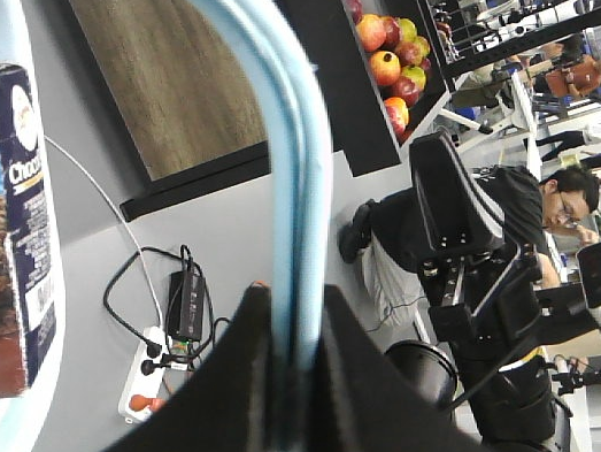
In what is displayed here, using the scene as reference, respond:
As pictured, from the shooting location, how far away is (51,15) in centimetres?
131.7

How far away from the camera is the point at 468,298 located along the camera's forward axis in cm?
32.2

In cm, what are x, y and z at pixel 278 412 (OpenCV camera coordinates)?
(-0.4, 3.2, 10.1)

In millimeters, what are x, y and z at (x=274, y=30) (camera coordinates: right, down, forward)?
(-4, -29, 83)

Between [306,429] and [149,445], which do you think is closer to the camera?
[149,445]

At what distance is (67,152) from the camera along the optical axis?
1284 millimetres

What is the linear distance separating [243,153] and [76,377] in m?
0.57

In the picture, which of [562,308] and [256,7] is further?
[562,308]

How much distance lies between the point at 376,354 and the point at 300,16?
987 millimetres

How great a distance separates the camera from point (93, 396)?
1223 millimetres

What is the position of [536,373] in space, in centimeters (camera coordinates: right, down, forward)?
(15.0, 9.3, 37.4)

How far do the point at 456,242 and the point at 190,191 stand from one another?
1.02 metres

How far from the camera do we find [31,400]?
0.757ft

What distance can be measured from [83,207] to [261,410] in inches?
51.89

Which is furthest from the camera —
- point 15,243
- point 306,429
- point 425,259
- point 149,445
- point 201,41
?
point 201,41

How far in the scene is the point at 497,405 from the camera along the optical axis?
1.251 ft

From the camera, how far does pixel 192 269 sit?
1533mm

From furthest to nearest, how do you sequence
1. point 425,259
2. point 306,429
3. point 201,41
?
point 201,41
point 425,259
point 306,429

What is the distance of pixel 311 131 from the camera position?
88 millimetres

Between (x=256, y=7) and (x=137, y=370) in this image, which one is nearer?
(x=256, y=7)

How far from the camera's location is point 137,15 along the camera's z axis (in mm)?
1193

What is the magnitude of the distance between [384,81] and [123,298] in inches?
30.46

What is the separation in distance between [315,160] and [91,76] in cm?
141.2
